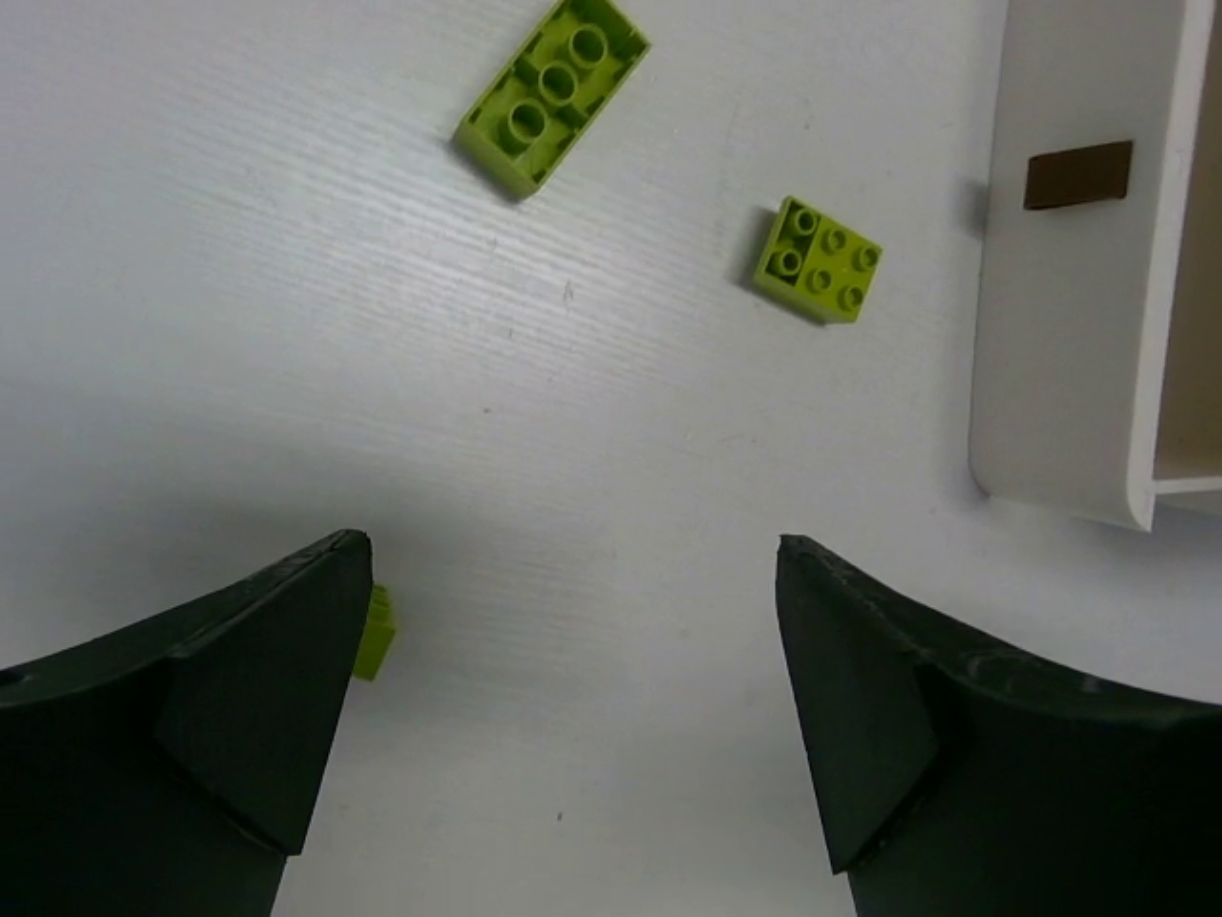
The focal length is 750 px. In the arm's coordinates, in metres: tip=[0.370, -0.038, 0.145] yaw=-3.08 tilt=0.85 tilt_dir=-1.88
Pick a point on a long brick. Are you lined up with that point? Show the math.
Long brick: pixel (554, 92)
Spot straight below the gripper: (450, 476)
Error right in the picture ≈ 0.034 m
Error up in the picture ≈ 0.129 m
Picture right, in the arm's axes = (cos(yaw), sin(yaw)) = (cos(-3.08), sin(-3.08)) = (-0.998, -0.062)
Picture up, in the arm's axes = (-sin(yaw), cos(yaw)) = (0.062, -0.998)
Move = error right × picture right + error up × picture up = 0.034 × (-0.998, -0.062) + 0.129 × (0.062, -0.998) = (-0.026, -0.131) m
Goal = tip + move = (0.370, -0.038) + (-0.026, -0.131) = (0.344, -0.169) m
Distance to move = √((-0.026)² + (-0.131)²) = 0.134 m
Lined up (within 0.02 m)? 0.134 ≥ 0.02, so no
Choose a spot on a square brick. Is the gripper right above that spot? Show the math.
Square brick: pixel (818, 260)
Spot straight below the gripper: (450, 476)
Error right in the picture ≈ 0.137 m
Error up in the picture ≈ 0.079 m
Picture right, in the arm's axes = (cos(yaw), sin(yaw)) = (cos(-3.08), sin(-3.08)) = (-0.998, -0.062)
Picture up, in the arm's axes = (-sin(yaw), cos(yaw)) = (0.062, -0.998)
Move = error right × picture right + error up × picture up = 0.137 × (-0.998, -0.062) + 0.079 × (0.062, -0.998) = (-0.132, -0.087) m
Goal = tip + move = (0.370, -0.038) + (-0.132, -0.087) = (0.238, -0.125) m
Distance to move = √((-0.132)² + (-0.087)²) = 0.158 m
Lined up (within 0.02 m)? 0.158 ≥ 0.02, so no
